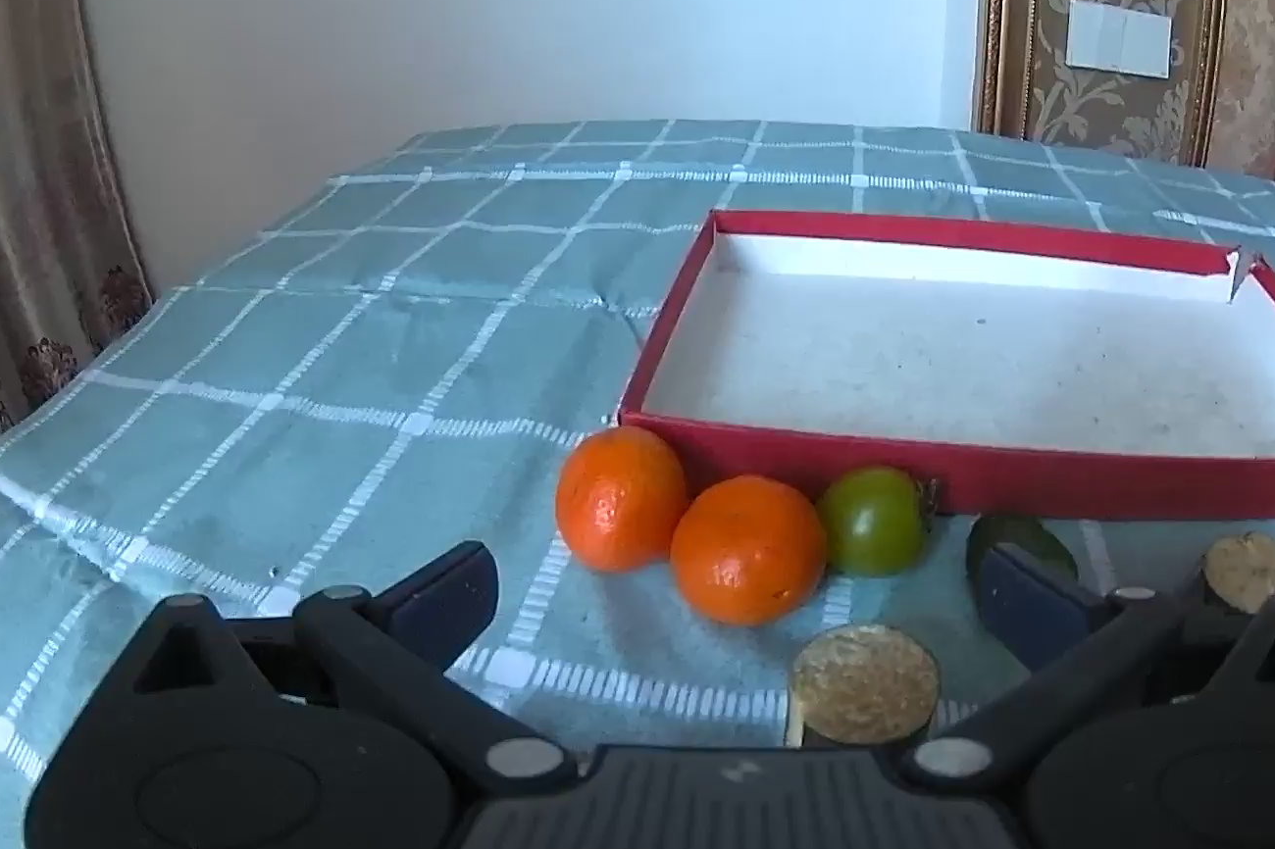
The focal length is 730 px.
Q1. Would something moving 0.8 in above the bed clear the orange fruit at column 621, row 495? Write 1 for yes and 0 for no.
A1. 0

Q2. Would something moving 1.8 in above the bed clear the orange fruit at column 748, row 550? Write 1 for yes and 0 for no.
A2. 1

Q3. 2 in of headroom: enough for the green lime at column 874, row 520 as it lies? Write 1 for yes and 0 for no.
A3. 1

